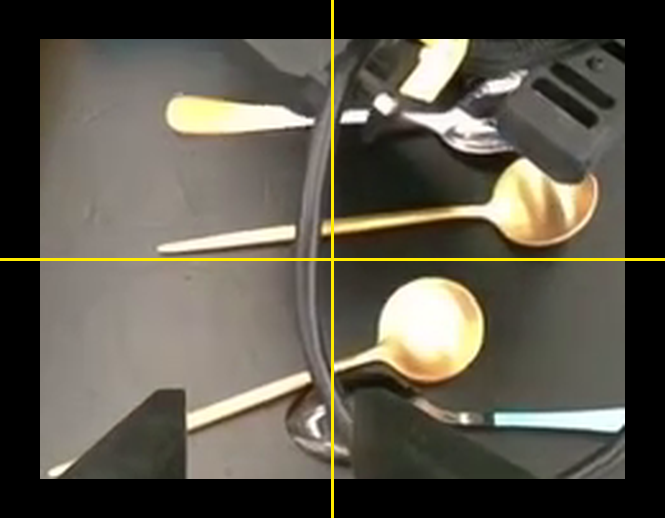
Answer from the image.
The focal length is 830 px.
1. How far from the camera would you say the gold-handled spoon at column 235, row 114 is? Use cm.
Looking through the camera, the gold-handled spoon at column 235, row 114 is about 37 centimetres away.
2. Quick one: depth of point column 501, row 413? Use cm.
The depth at point column 501, row 413 is 32 centimetres.
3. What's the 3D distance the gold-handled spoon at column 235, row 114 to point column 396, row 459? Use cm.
As the crow flies, the gold-handled spoon at column 235, row 114 to point column 396, row 459 is 30 centimetres.
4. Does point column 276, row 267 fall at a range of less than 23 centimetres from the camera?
No
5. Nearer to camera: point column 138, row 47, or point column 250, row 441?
Weighing point column 138, row 47 against point column 250, row 441 for camera distance, the nearer is point column 250, row 441.
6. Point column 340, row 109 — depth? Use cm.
Judging by eye, point column 340, row 109 is 23 centimetres from the camera.
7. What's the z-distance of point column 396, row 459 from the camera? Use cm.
In this image, the depth of point column 396, row 459 is roughly 9 centimetres.
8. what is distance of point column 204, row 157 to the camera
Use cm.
The distance between the camera and point column 204, row 157 comes out to 37 centimetres.
